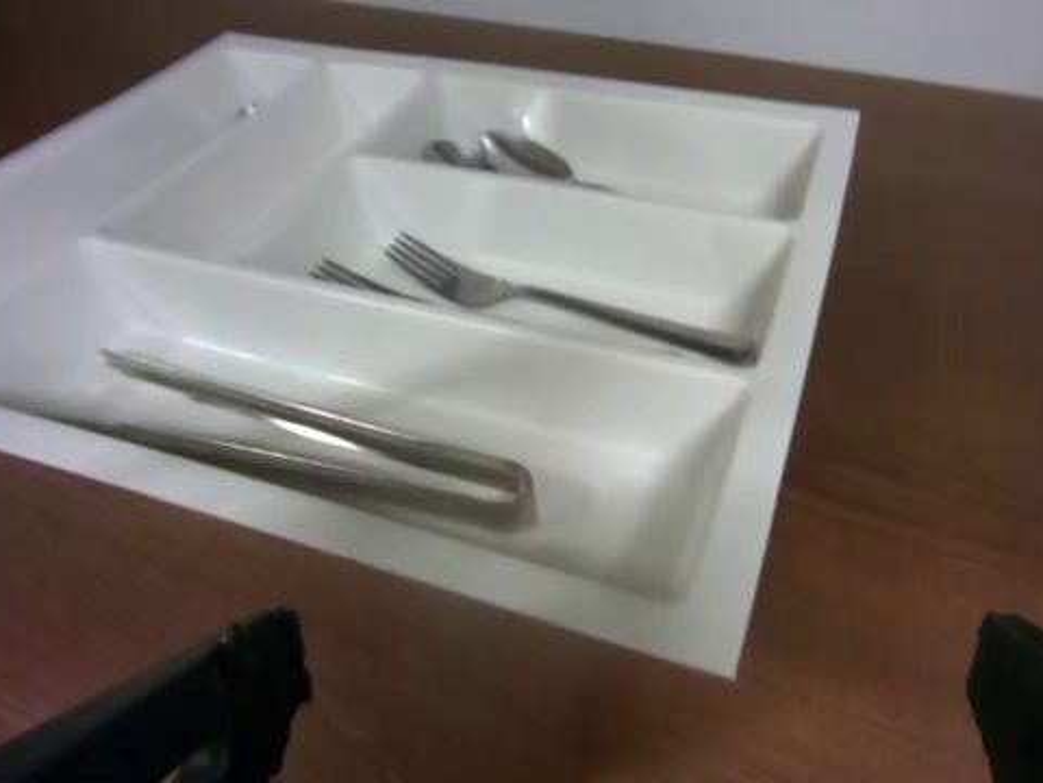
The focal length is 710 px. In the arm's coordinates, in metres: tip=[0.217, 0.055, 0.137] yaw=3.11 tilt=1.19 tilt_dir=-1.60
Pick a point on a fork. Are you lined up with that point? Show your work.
Fork: at (453, 281)
Where the gripper would land, going straight down: below the image
Gap right in the image ≈ -0.093 m
Gap up in the image ≈ 0.248 m
Image right, in the arm's axes = (cos(yaw), sin(yaw)) = (cos(3.11), sin(3.11)) = (-1.000, 0.032)
Image up, in the arm's axes = (-sin(yaw), cos(yaw)) = (-0.032, -1.000)
Move = gap right · image right + gap up · image up = -0.093 · (-1.000, 0.032) + 0.248 · (-0.032, -1.000) = (0.085, -0.251) m
New position = tip + move = (0.217, 0.055) + (0.085, -0.251) = (0.302, -0.196) m
Distance to move = √(0.085² + (-0.251)²) = 0.265 m
Lined up (within 0.02 m)? 0.265 ≥ 0.02, so no
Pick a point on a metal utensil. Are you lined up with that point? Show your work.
Metal utensil: at (453, 460)
Where the gripper would land, going straight down: below the image
Gap right in the image ≈ -0.072 m
Gap up in the image ≈ 0.135 m
Image right, in the arm's axes = (cos(yaw), sin(yaw)) = (cos(3.11), sin(3.11)) = (-1.000, 0.032)
Image up, in the arm's axes = (-sin(yaw), cos(yaw)) = (-0.032, -1.000)
Move = gap right · image right + gap up · image up = -0.072 · (-1.000, 0.032) + 0.135 · (-0.032, -1.000) = (0.068, -0.137) m
New position = tip + move = (0.217, 0.055) + (0.068, -0.137) = (0.285, -0.082) m
Distance to move = √(0.068² + (-0.137)²) = 0.153 m
Lined up (within 0.02 m)? 0.153 ≥ 0.02, so no
